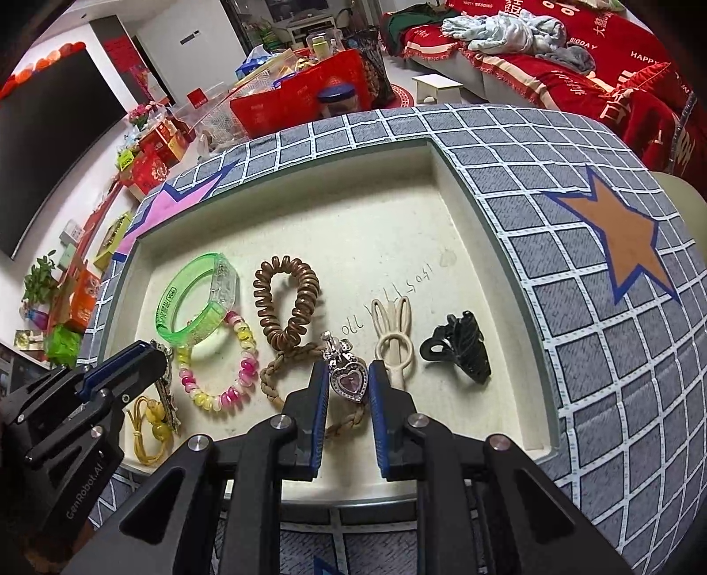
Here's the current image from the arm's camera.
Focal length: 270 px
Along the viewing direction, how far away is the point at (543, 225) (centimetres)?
15.3
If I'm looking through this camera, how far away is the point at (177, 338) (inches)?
6.0
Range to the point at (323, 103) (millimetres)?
494
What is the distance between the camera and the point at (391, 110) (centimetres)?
26.3
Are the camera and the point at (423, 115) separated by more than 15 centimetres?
yes
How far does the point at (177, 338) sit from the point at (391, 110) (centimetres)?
32.1
